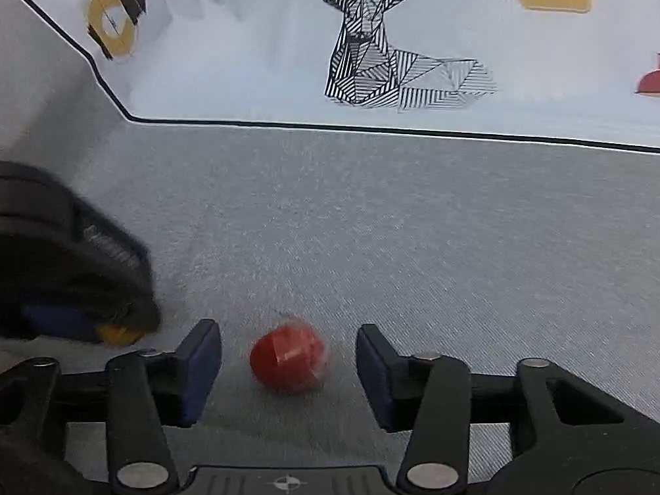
- If someone looks at this photo as it is, which side, left or right, should they search for the yellow fruit at pixel (114, 334)?
- left
- When the yellow fruit at pixel (114, 334) is pulled away from the small red fruit at pixel (290, 354), which side of the yellow fruit at pixel (114, 334) goes first, left or right?
- left
